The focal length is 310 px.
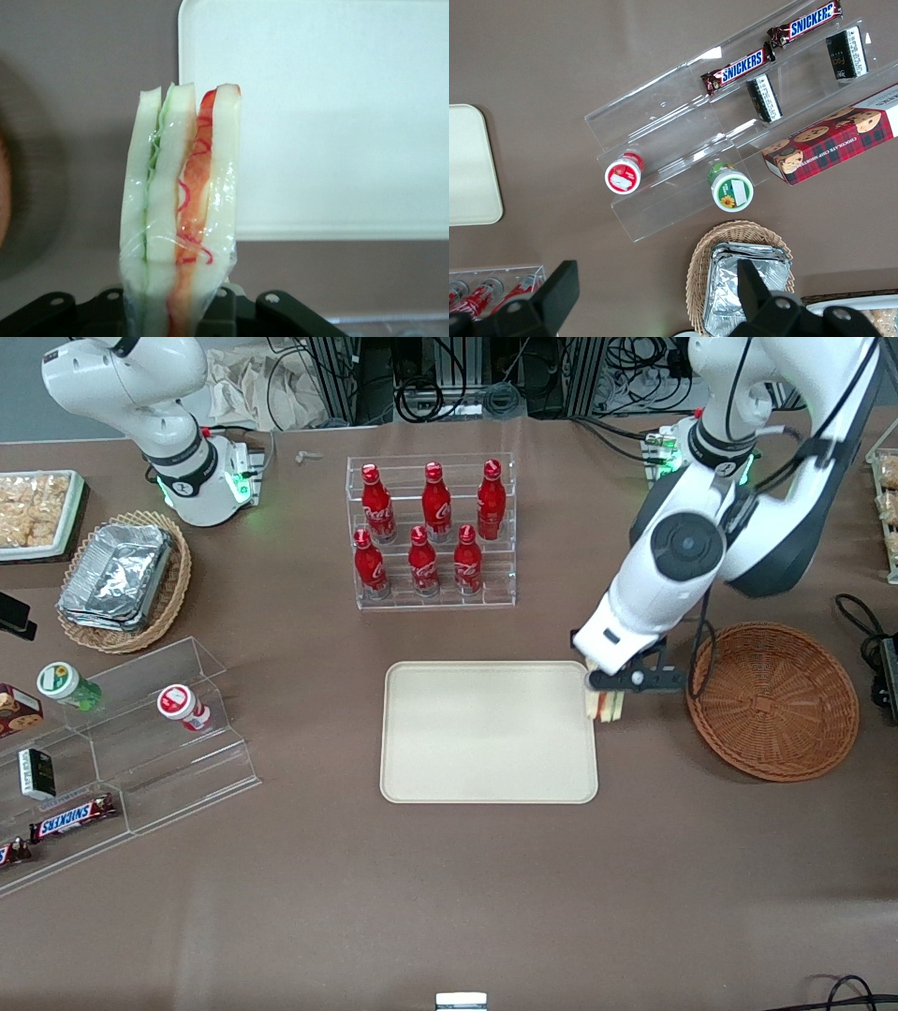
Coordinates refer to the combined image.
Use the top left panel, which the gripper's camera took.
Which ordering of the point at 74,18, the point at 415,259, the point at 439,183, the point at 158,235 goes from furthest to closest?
the point at 415,259 > the point at 439,183 > the point at 74,18 > the point at 158,235

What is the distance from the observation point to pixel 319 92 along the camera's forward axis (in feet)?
1.08

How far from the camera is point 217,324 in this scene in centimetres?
9.1

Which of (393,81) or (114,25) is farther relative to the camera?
(393,81)

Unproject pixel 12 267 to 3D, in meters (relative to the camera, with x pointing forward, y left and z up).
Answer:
(0.368, 0.255, -0.120)

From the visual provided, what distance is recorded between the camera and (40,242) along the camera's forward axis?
1.186 feet

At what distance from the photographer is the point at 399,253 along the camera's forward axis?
391 millimetres

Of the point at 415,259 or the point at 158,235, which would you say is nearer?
the point at 158,235

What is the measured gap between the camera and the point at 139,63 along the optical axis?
1.036 feet

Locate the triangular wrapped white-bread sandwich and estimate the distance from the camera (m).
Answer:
(181, 221), 0.119 m

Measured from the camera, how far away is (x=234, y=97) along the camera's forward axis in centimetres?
15.9

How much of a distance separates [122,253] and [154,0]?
10.61 inches

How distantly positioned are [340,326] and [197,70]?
0.37m

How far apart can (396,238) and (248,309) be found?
0.34 meters

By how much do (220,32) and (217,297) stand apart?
26.7cm

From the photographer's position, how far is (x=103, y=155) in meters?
0.34

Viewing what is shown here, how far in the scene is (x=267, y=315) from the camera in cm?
10.6

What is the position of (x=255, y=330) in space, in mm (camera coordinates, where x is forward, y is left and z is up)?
(105, -11, -55)
